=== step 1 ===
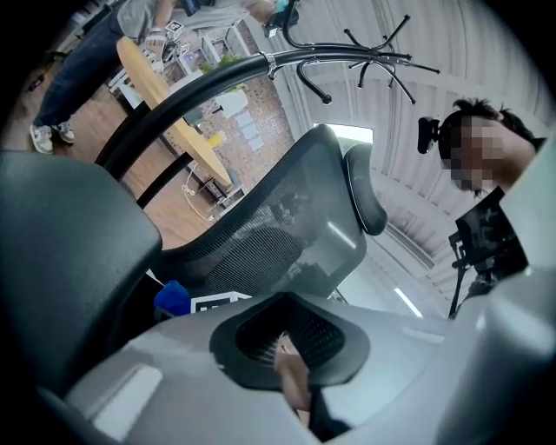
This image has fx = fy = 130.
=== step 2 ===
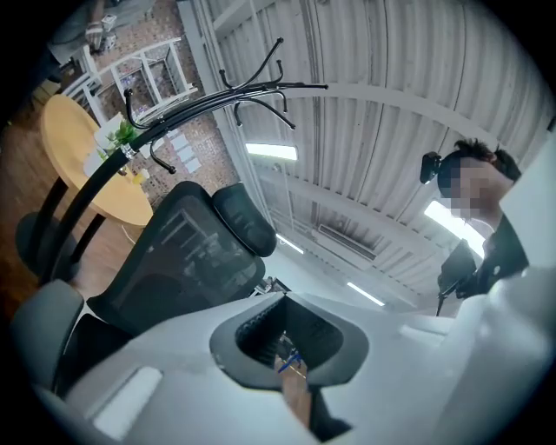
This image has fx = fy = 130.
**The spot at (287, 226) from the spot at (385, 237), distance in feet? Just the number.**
8.8

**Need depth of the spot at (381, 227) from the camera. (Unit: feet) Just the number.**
6.0

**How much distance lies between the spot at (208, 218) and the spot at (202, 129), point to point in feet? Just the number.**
9.4

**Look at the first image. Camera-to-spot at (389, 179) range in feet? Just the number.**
5.8

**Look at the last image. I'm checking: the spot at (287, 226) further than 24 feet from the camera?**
No.

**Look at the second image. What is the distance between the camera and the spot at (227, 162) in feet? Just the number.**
9.2

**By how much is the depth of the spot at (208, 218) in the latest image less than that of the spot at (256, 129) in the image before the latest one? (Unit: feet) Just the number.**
6.1

